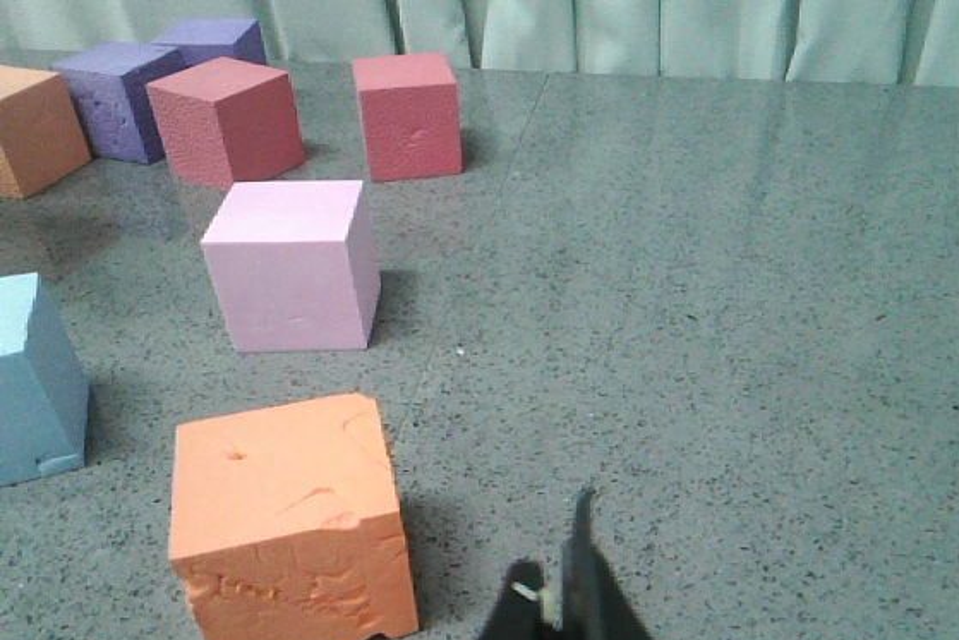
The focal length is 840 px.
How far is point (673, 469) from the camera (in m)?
0.34
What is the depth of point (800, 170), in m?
0.56
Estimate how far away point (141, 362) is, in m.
0.40
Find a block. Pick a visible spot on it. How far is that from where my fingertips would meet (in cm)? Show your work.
Where the fingertips would meet: pixel (565, 623), depth ≈ 11.7 cm
Block: pixel (287, 549), depth ≈ 24.1 cm
Forward = object depth - fingertip depth = 24.1 - 11.7 = 12.4 cm
Right of the fingertips ≈ -7.6 cm
Down from the fingertips ≈ 1.3 cm
Distance = √(forward² + right² + down²) = √(12.4² + (-7.6)² + 1.3²) = 14.6 cm
